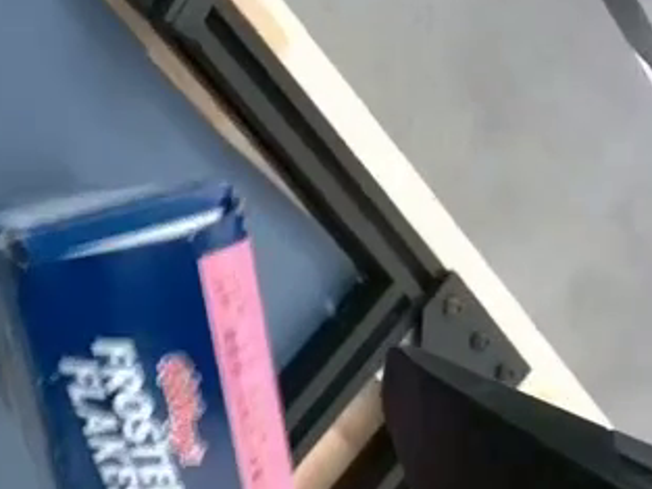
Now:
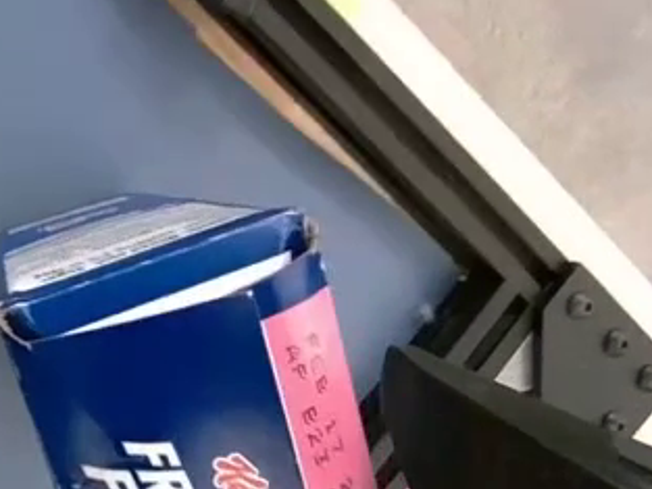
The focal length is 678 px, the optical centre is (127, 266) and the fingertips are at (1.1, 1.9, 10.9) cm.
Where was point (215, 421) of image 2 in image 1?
[159, 332]
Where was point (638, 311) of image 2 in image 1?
[499, 315]
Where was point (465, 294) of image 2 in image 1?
[361, 294]
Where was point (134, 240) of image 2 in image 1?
[101, 201]
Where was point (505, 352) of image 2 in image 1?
[390, 343]
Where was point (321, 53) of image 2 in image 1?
[255, 81]
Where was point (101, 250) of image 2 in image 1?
[75, 208]
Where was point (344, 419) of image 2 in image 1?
[254, 342]
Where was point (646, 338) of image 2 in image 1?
[505, 338]
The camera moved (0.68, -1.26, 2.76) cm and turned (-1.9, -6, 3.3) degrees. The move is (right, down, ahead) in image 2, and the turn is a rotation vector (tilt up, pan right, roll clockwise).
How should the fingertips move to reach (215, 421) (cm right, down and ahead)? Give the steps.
Match in image 1: (159, 332)
Lens distortion: small
With the camera's turn undone = (159, 332) rotated by (1.9, 6, -3.3) degrees = (234, 306)
Shift in y = 306 - 421 = -115 px
Pixels from centre = 306 - 266 = 40 px
Depth = (focal length × move down - pixels from centre × move ahead) / shift = (678 × (-1.26) - 40 × 2.76) / (-115) = (-854.28 - 110.4) / (-115) = -964.68 / (-115) = 8.4 cm
Right of the camera = (x - centre x) × depth / focal length = (215 - 127) × 8.4 / 678 = 1.1 cm
Down from the camera = (y - centre y) × depth / focal length = (421 - 266) × 8.4 / 678 = 1.9 cm
Offset = (right, down, depth) - fingertips = (1.1, 1.9, 8.4) - (1.1, 1.9, 10.9) = (0.0, 0.0, -2.5) cm
Is that point where the fingertips would close? yes
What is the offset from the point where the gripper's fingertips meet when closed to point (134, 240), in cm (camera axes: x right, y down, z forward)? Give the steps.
Match in image 1: (101, 201)
Lens distortion: small
With the camera's turn undone = (101, 201) rotated by (1.9, 6, -3.3) degrees = (168, 178)
Shift in y = 178 - 240 = -62 px
Pixels from centre = 178 - 266 = -88 px
Depth = (focal length × move down - pixels from centre × move ahead) / shift = (678 × (-1.26) - (-88) × 2.76) / (-62) = (-854.28 - (-242.88)) / (-62) = -611.4 / (-62) = 9.9 cm
Right of the camera = (x - centre x) × depth / focal length = (134 - 127) × 9.9 / 678 = 0.1 cm
Down from the camera = (y - centre y) × depth / focal length = (240 - 266) × 9.9 / 678 = -0.4 cm
Offset = (right, down, depth) - fingertips = (0.1, -0.4, 9.9) - (1.1, 1.9, 10.9) = (-1.0, -2.3, -1.0) cm
Is that point where the fingertips would close? no
